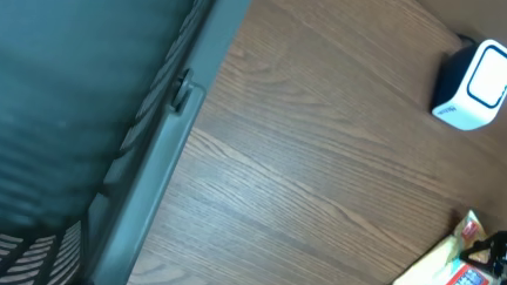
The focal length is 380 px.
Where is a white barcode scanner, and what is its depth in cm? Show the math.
Pixel: (480, 70)
Opposite edges: (451, 125), (494, 40)
Size in the image = √((494 - 451)² + (125 - 40)²) = 95 px
Actual size ≈ 14.2 cm
Depth = focal length · actual size / size in the image = 380 · 14.2 / 95 = 56.8 cm
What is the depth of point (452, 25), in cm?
65.8
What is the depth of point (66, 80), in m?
0.389
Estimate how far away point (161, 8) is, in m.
0.435
